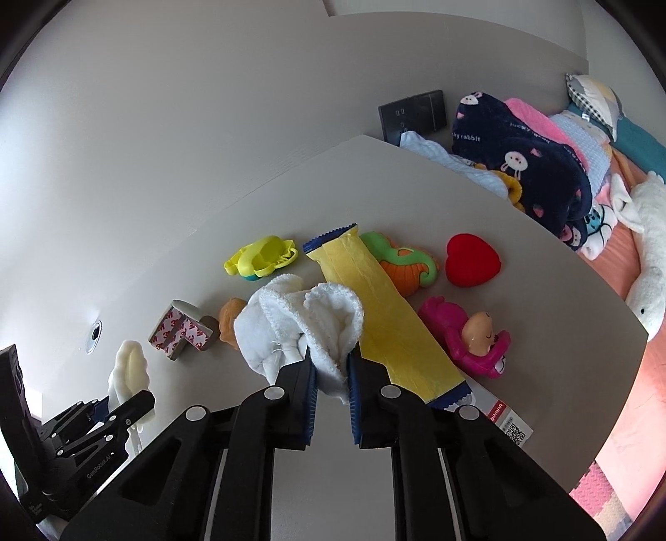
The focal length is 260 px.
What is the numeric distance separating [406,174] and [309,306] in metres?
0.245

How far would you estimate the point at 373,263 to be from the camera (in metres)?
0.171

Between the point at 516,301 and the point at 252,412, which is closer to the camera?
the point at 252,412

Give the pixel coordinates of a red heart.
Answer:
[473,260]

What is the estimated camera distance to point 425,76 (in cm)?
34.9

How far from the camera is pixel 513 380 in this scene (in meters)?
0.134

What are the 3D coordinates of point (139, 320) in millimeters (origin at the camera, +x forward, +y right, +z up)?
(271, -262, -55)

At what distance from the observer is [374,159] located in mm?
325

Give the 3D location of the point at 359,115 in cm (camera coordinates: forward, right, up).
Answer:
(35.9, 4.5, 27.3)

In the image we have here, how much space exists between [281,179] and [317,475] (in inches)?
14.33

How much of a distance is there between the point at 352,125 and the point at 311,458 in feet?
1.443

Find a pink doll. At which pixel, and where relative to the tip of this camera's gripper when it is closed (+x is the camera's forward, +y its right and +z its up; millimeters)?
(470, 337), offset (0, 79, 3)

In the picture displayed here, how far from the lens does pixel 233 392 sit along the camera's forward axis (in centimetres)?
18.5

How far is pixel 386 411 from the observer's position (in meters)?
0.073

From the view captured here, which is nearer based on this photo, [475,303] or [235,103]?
[475,303]

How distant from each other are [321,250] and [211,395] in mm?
155

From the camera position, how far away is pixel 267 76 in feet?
0.826

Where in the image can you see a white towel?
(300,325)

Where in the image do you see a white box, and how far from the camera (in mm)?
[506,420], 103 mm

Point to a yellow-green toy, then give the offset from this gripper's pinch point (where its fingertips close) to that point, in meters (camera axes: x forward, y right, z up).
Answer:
(262, 258), offset (0.094, -0.064, 0.056)

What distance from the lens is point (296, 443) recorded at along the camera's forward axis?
6.5cm

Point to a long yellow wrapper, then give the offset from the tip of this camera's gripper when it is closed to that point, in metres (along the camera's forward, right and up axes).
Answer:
[375,316], offset (0.019, 0.024, 0.015)

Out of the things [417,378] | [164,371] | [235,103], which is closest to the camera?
[417,378]
